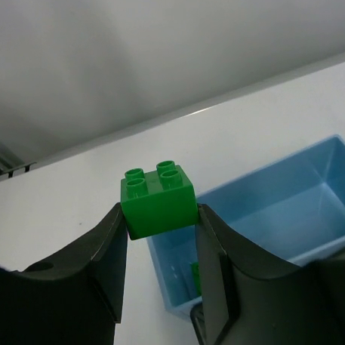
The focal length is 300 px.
What's the actual width across the held green brick seen at (156, 199), in millimetres? Roughly is fine. Number only. 31
Given the held green brick seen at (156, 199) and the light blue bin seen at (343, 211), return the one farther from the camera. light blue bin
